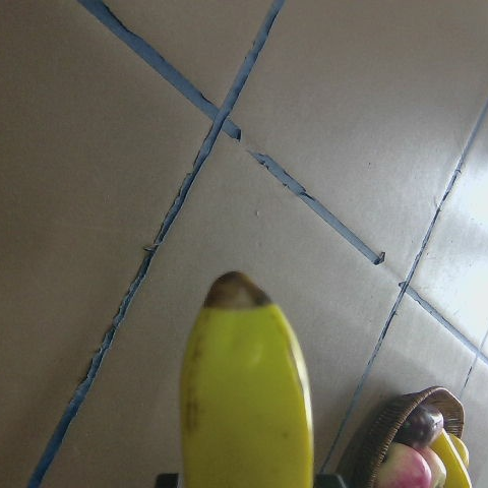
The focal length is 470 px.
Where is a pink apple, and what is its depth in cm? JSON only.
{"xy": [405, 468], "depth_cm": 61.4}
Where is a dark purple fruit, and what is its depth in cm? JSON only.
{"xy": [421, 427], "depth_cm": 63.8}
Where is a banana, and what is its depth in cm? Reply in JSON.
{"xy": [244, 385], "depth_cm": 9.8}
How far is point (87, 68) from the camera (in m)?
0.279
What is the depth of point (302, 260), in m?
0.465
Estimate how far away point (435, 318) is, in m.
0.718
